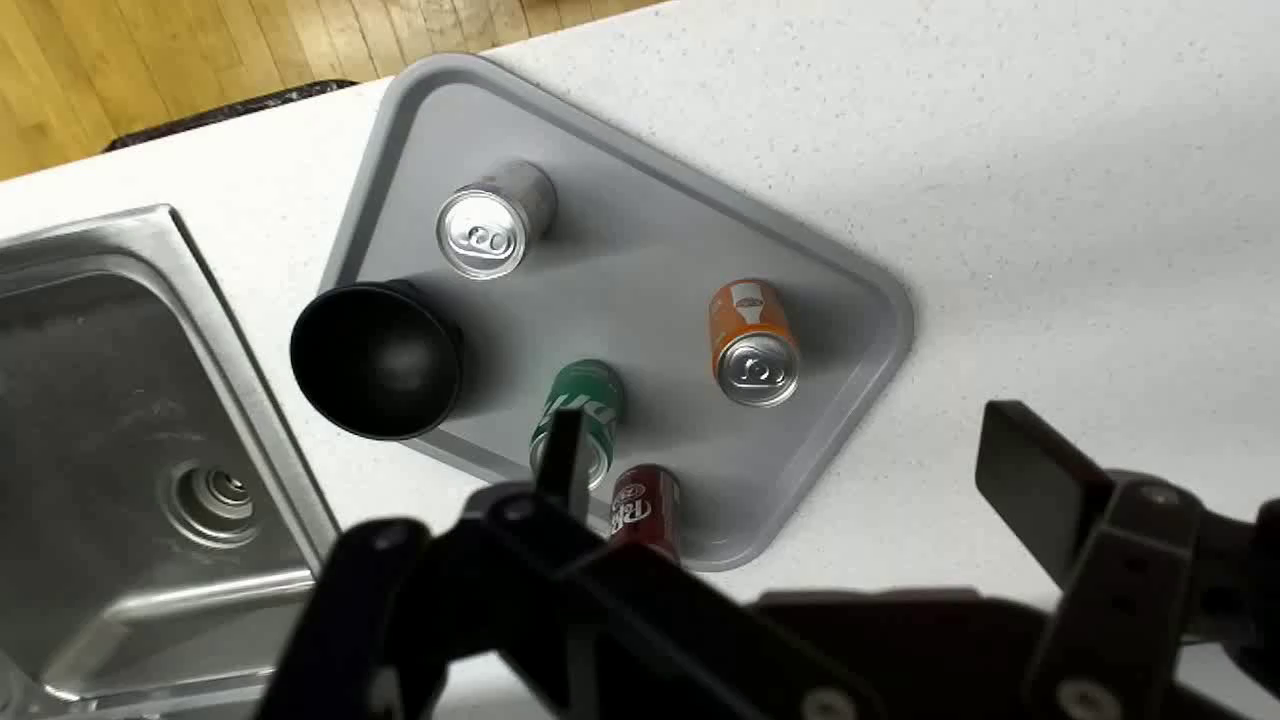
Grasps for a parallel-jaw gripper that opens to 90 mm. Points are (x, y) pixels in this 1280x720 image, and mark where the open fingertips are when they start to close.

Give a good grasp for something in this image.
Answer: [[697, 361], [809, 335]]

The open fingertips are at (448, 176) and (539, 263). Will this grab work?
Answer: Yes

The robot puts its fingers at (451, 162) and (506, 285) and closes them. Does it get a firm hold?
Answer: Yes

